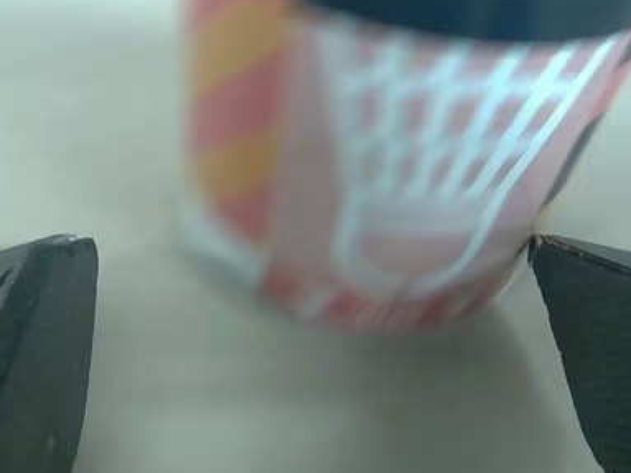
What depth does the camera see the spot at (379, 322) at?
Approx. 10.1 cm
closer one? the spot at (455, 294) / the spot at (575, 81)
The spot at (575, 81)
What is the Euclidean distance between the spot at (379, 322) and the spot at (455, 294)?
Approx. 1.2 cm
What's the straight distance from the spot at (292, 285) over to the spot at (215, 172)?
Approx. 2.1 cm
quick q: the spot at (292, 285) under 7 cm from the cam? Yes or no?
No
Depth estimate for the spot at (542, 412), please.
Approx. 9.8 cm
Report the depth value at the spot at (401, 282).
Approx. 9.4 cm
